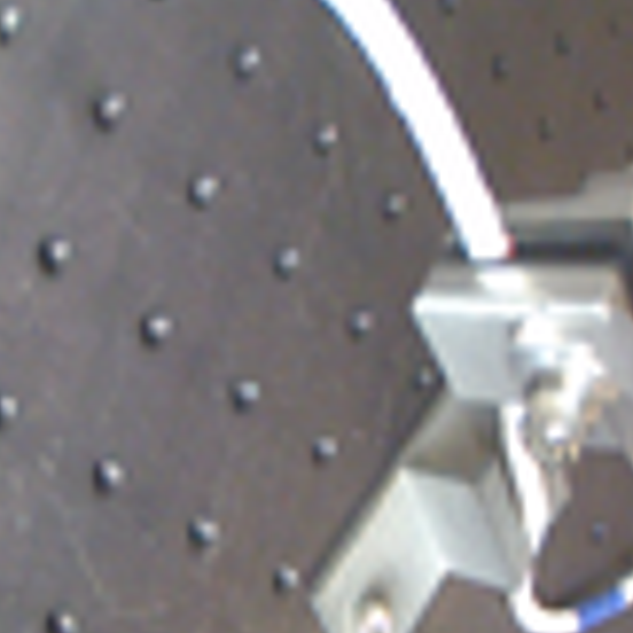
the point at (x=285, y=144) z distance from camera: 7.2 inches.
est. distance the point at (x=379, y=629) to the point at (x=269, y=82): 4.0 inches.
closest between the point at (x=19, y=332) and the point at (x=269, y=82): The point at (x=19, y=332).
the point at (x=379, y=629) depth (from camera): 7.7 inches.
